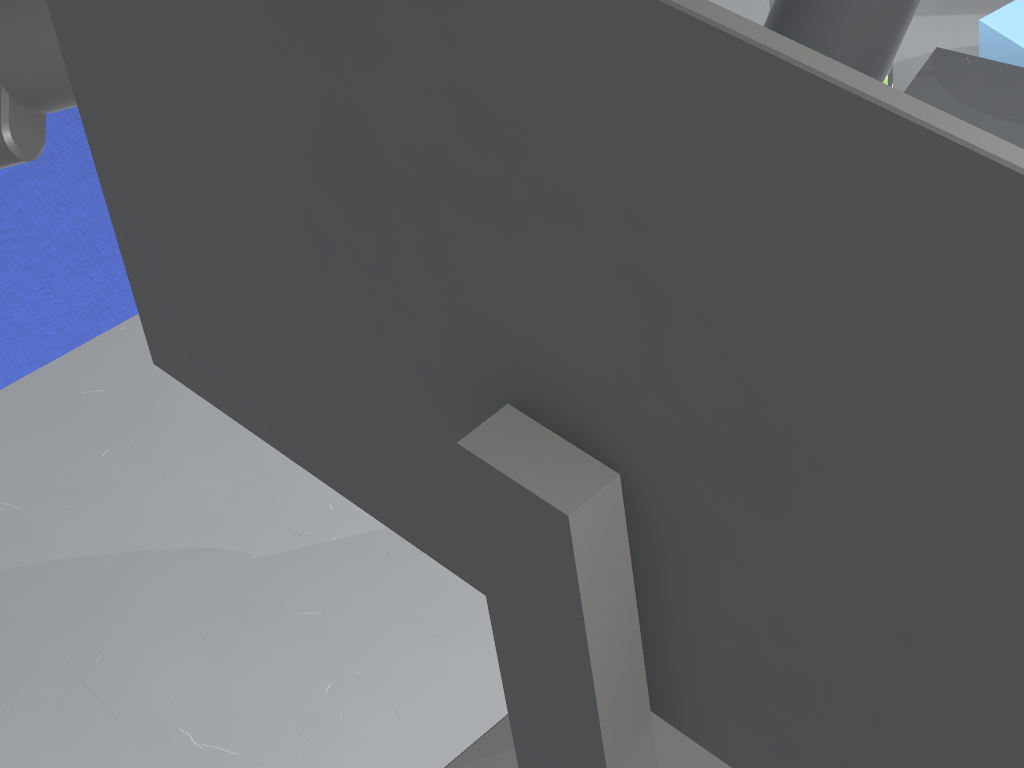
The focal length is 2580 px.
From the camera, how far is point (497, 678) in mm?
1185

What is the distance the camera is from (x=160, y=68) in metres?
0.968

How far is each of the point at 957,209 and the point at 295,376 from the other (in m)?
0.424

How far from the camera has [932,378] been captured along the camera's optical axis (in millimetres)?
716

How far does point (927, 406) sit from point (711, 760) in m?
0.430

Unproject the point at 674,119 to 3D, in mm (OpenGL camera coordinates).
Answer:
(46, 75, -738)

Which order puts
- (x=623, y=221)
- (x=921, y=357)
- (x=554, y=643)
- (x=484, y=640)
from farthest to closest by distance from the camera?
(x=484, y=640) → (x=554, y=643) → (x=623, y=221) → (x=921, y=357)

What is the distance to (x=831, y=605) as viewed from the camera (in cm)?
82.7

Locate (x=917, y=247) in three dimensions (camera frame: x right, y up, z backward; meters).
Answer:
(0.108, 0.036, -0.687)

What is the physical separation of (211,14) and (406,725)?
1.279ft

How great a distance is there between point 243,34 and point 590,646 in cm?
24.7

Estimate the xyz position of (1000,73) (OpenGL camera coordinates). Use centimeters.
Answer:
(26.3, 16.7, -139.3)

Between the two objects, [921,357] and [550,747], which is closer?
[921,357]

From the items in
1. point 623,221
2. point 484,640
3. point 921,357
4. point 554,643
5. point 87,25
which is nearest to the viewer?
point 921,357

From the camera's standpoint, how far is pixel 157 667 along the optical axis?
121.5 centimetres

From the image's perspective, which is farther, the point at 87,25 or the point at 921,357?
the point at 87,25

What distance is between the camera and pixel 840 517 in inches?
31.21

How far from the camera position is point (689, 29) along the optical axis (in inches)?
27.86

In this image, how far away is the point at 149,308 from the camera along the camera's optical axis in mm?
1111

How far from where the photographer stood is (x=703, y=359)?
31.48 inches

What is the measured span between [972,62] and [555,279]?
0.627 metres

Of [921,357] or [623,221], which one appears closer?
[921,357]

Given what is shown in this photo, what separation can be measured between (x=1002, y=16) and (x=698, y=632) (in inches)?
24.86
